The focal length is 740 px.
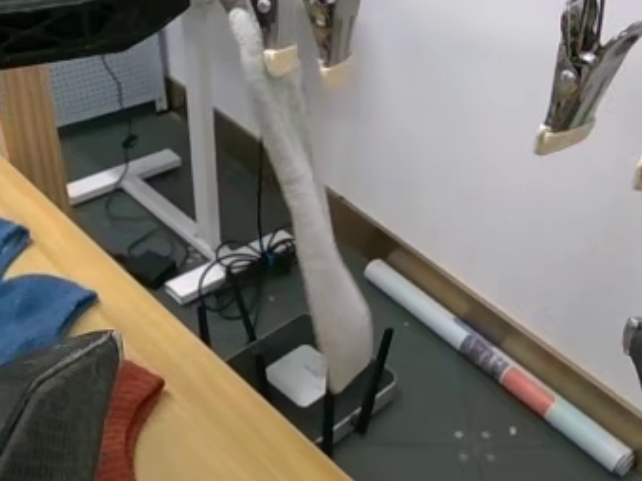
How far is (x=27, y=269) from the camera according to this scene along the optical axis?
0.476m

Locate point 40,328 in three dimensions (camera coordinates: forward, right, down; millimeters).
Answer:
(421, -163, 51)

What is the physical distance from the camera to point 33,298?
17.32 inches

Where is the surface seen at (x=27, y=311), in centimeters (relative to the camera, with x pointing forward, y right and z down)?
(43.2, -17.5, 4.3)

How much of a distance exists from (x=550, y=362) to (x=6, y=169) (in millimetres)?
932

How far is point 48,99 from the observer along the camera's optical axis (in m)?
0.588

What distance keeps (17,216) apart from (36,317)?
132 millimetres

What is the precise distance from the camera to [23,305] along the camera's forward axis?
43.6cm

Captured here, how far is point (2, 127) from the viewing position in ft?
1.895

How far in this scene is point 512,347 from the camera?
1.279m

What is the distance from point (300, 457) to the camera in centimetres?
39.1

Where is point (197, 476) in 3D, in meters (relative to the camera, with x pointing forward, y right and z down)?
(0.382, -0.066, 0.124)

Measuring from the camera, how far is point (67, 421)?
8.2 cm

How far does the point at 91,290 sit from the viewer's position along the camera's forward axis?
448mm
